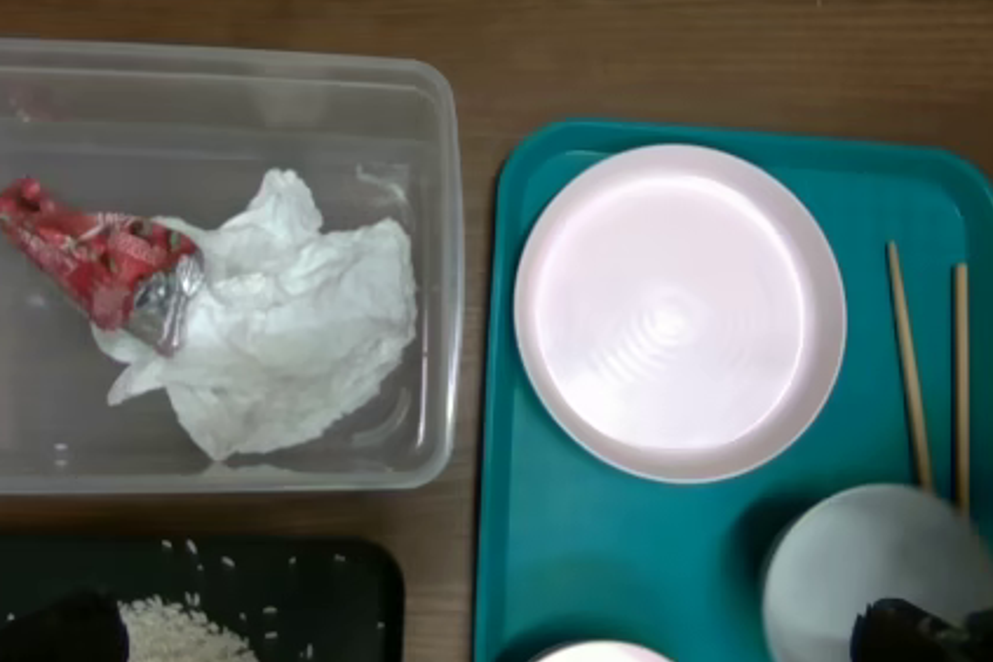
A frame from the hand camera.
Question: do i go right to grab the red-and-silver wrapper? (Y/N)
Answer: N

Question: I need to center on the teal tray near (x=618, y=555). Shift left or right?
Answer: right

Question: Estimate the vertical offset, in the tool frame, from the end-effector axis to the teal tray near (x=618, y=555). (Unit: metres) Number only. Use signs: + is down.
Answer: 0.209

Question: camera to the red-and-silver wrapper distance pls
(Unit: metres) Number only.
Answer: 0.355

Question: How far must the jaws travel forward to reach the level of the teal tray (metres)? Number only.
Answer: 0.259

